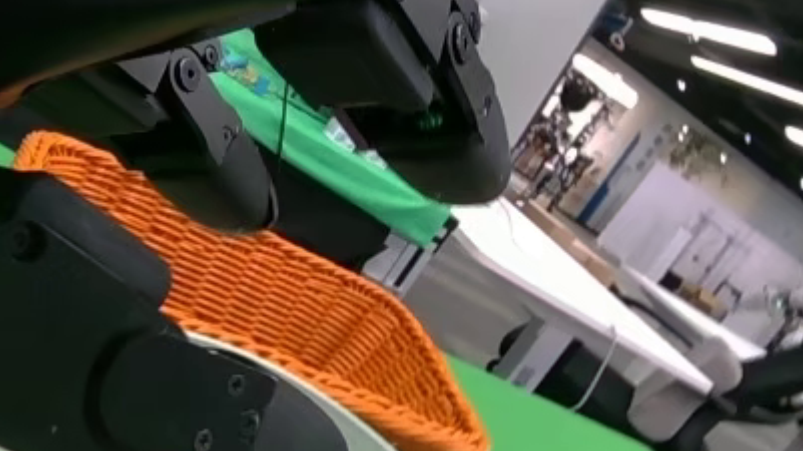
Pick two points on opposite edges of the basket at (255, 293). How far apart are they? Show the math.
Actual span: about 31.3 cm
Edge pixels: (21, 150), (486, 431)
Apparent span = sqrt((486 - 21)^2 + (431 - 150)^2) = 543 px
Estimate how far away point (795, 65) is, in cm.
555.8
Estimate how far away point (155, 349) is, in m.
0.079
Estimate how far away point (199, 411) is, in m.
0.086
